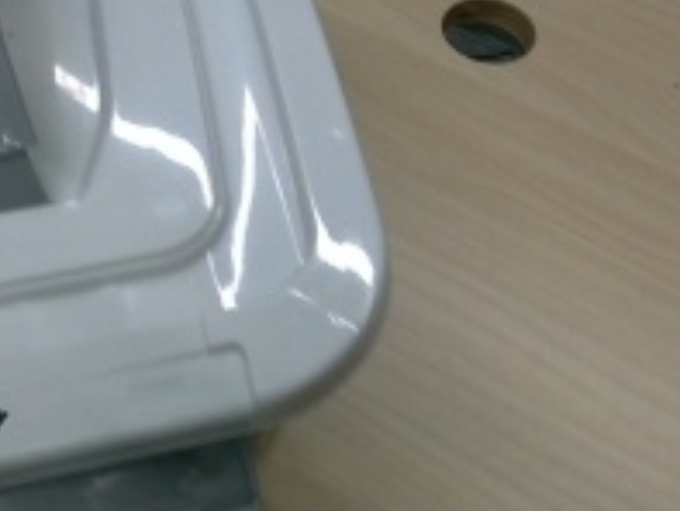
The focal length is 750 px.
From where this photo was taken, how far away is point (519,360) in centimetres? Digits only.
30

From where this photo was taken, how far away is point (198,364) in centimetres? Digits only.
17

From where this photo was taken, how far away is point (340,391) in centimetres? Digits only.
30

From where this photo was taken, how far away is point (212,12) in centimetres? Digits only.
22

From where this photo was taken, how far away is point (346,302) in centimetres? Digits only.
17

